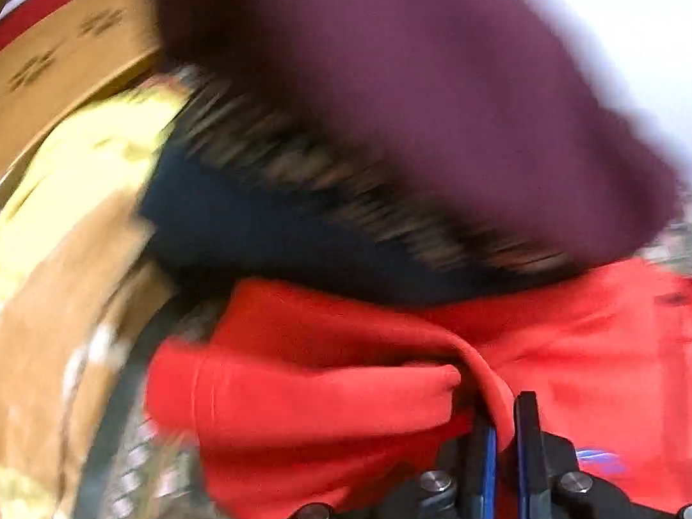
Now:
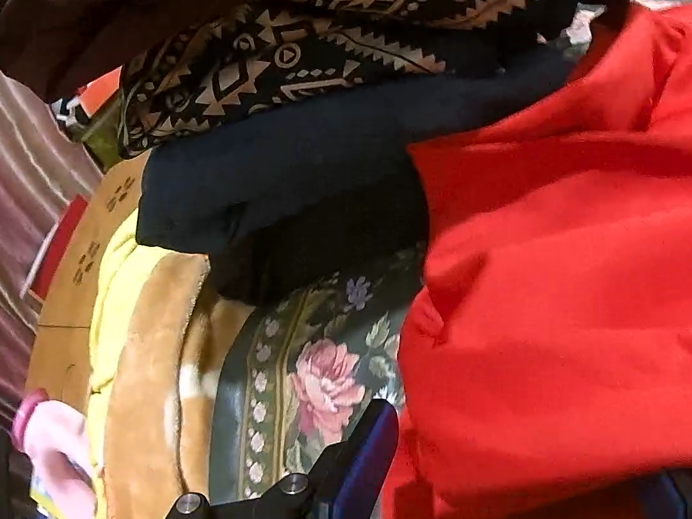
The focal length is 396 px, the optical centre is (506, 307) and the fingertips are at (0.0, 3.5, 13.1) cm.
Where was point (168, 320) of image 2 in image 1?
[103, 274]
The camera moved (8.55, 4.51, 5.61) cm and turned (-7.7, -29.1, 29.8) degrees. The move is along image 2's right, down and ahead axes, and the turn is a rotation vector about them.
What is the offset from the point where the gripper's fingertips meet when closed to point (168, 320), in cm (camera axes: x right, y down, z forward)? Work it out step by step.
Match in image 1: (103, 274)
Lens distortion: large, but it has little effect on this depth
With the camera's turn undone = (103, 274) rotated by (7.7, 29.1, -29.8) degrees = (398, 344)
Disparity in x = 398 - 168 = 230 px
Pixels from centre = 398 - 506 = -108 px
Depth = (focal length * move right - pixels from centre * move ahead) / disparity = (396 * 8.55 - (-108) * 5.61) / 230 = (3385.8 - (-605.88)) / 230 = 3991.68 / 230 = 17.4 cm
Right of the camera ~ -20.5 cm
Down from the camera ~ 0.8 cm
Offset = (right, down, depth) - fingertips = (-20.5, 0.8, 17.4) - (0.0, 3.5, 13.1) = (-20.5, -2.7, 4.3) cm
If I closed now, would that point be between the fingertips? no
